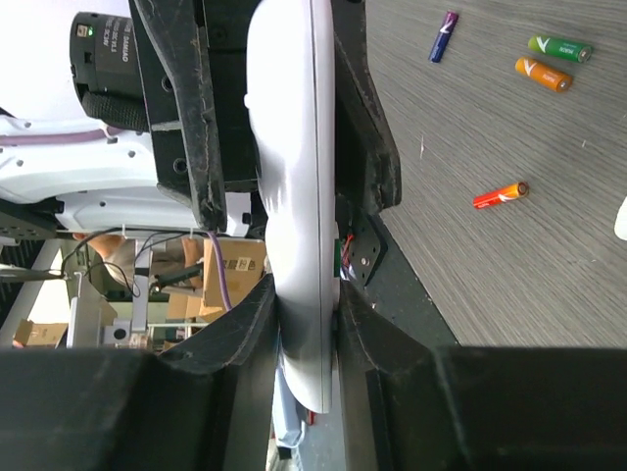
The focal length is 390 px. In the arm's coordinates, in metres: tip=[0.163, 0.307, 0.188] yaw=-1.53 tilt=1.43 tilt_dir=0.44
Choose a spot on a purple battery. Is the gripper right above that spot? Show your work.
Purple battery: at (452, 17)
Going straight down, the gripper lands at: (611, 299)
Gap right in the image ≈ -0.075 m
Gap up in the image ≈ 0.254 m
Image right, in the arm's axes = (cos(yaw), sin(yaw)) = (cos(-1.53), sin(-1.53)) = (0.041, -0.999)
Image up, in the arm's axes = (-sin(yaw), cos(yaw)) = (0.999, 0.041)
Move = gap right * image right + gap up * image up = -0.075 * (0.041, -0.999) + 0.254 * (0.999, 0.041) = (0.251, 0.085) m
Goal = tip + move = (0.163, 0.307) + (0.251, 0.085) = (0.414, 0.392) m
Length of the move = sqrt(0.251^2 + 0.085^2) = 0.265 m
Lined up (within 0.02 m)? 0.265 >= 0.02, so no
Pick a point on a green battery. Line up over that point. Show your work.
Green battery: at (560, 48)
Going straight down, the gripper lands at: (611, 299)
Gap right in the image ≈ 0.010 m (as if seen from straight overhead; perspective puts the point's pixel left of the landing spot)
Gap up in the image ≈ 0.150 m
Image right, in the arm's axes = (cos(yaw), sin(yaw)) = (cos(-1.53), sin(-1.53)) = (0.041, -0.999)
Image up, in the arm's axes = (-sin(yaw), cos(yaw)) = (0.999, 0.041)
Move = gap right * image right + gap up * image up = 0.010 * (0.041, -0.999) + 0.150 * (0.999, 0.041) = (0.150, -0.004) m
Goal = tip + move = (0.163, 0.307) + (0.150, -0.004) = (0.313, 0.303) m
Length of the move = sqrt(0.150^2 + (-0.004)^2) = 0.150 m
Lined up to begin with (within 0.02 m)? 0.150 >= 0.02, so no
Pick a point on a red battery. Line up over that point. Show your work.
Red battery: at (516, 190)
Going straight down, the gripper lands at: (611, 299)
Gap right in the image ≈ -0.040 m
Gap up in the image ≈ 0.077 m
Image right, in the arm's axes = (cos(yaw), sin(yaw)) = (cos(-1.53), sin(-1.53)) = (0.041, -0.999)
Image up, in the arm's axes = (-sin(yaw), cos(yaw)) = (0.999, 0.041)
Move = gap right * image right + gap up * image up = -0.040 * (0.041, -0.999) + 0.077 * (0.999, 0.041) = (0.075, 0.043) m
Goal = tip + move = (0.163, 0.307) + (0.075, 0.043) = (0.238, 0.350) m
Length of the move = sqrt(0.075^2 + 0.043^2) = 0.086 m
Lined up to begin with (within 0.02 m)? 0.086 >= 0.02, so no
